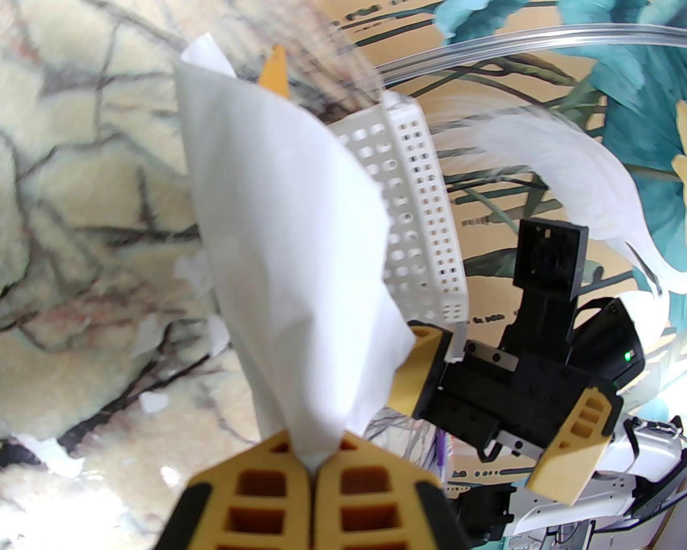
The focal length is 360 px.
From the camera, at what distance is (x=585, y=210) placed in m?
0.520

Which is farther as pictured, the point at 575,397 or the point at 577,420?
the point at 575,397

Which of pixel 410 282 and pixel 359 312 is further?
pixel 410 282

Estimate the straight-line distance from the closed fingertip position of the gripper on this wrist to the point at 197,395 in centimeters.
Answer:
8.8

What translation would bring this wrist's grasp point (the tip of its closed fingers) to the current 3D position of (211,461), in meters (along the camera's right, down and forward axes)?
(-0.047, 0.055, 0.066)

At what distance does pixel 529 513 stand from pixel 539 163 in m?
0.597

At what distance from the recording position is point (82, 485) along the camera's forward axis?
95mm

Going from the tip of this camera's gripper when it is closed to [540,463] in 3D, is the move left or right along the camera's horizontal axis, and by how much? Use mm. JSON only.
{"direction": "right", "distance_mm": 90}

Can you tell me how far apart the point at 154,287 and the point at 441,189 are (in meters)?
0.392

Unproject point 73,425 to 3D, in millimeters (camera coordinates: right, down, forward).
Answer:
(-91, 61, 102)

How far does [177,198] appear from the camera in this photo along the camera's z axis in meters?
0.172

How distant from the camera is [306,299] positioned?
0.066 meters

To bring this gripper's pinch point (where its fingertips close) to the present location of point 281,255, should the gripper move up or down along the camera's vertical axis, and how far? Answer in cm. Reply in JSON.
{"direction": "up", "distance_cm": 4.7}

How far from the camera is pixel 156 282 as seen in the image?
0.154m

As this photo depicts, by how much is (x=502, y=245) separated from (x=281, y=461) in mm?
659

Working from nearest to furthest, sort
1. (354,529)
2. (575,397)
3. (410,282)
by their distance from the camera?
(354,529), (575,397), (410,282)

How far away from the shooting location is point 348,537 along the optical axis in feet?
0.150

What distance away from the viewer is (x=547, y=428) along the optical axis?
15.1cm

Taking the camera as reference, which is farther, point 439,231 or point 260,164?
point 439,231

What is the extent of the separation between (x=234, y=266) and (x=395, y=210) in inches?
8.89

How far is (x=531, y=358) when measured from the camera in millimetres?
172

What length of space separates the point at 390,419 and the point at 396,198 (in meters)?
0.255

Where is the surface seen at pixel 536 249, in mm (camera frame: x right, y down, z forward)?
(125, -8, 170)

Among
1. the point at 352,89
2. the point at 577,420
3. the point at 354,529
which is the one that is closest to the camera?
the point at 354,529

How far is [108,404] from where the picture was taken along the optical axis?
119 mm

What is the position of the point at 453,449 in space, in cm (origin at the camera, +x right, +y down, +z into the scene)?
(31.2, 40.9, 66.4)

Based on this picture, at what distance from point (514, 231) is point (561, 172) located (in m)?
0.160
